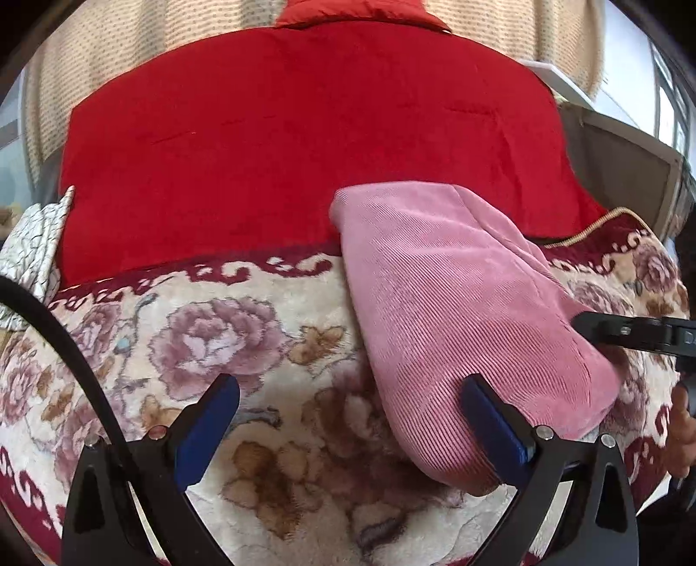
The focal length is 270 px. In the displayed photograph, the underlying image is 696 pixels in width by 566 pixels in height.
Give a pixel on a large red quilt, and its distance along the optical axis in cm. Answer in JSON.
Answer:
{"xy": [304, 143], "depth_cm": 38.3}

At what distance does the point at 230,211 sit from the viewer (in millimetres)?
379

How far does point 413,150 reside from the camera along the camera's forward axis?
0.395 m

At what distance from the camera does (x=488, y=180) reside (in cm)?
40.4

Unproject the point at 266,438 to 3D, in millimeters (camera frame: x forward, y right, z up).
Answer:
(165, -57, -98)

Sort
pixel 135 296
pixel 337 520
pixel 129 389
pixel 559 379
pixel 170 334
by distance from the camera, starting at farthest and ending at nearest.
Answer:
1. pixel 135 296
2. pixel 170 334
3. pixel 129 389
4. pixel 337 520
5. pixel 559 379

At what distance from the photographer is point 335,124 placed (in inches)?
15.06

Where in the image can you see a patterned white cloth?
[30, 244]

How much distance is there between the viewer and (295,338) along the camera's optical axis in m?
0.236

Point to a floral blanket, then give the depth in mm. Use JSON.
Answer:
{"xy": [217, 331], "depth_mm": 237}

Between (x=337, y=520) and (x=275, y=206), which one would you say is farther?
(x=275, y=206)

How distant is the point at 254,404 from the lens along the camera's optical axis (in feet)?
0.609

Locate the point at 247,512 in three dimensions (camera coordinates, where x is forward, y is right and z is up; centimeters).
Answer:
(12.0, -6.3, -13.4)

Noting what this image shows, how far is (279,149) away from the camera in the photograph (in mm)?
379

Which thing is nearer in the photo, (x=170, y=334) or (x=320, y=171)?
(x=170, y=334)

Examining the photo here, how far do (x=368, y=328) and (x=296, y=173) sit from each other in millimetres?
318

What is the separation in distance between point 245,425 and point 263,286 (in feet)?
0.532

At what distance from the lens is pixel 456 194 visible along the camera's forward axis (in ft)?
0.781

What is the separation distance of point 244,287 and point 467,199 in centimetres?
25.7

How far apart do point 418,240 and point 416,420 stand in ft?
0.441

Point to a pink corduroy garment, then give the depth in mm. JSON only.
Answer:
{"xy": [456, 304], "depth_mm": 146}
